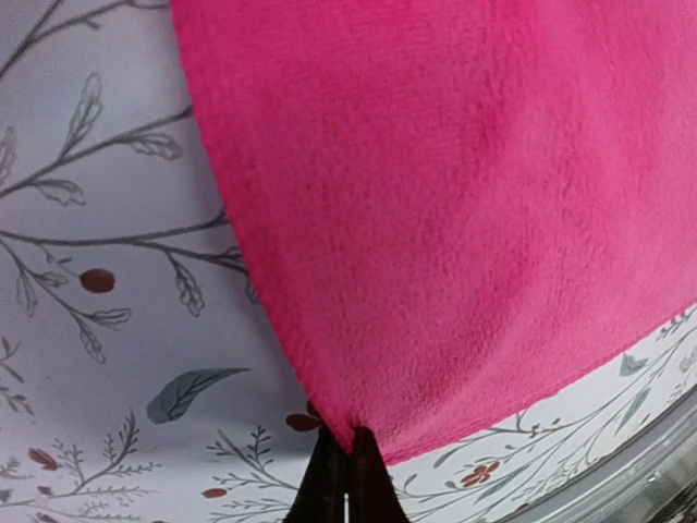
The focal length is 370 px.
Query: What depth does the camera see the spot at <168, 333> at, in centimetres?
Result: 7.1 cm.
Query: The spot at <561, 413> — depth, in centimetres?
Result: 11.5 cm.
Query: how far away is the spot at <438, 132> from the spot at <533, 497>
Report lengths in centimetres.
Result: 18.7 cm.
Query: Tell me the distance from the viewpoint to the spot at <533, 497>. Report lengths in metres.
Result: 0.147 m.
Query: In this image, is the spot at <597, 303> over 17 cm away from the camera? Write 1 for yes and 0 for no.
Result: 0
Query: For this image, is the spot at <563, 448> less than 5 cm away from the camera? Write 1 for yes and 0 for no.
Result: 0
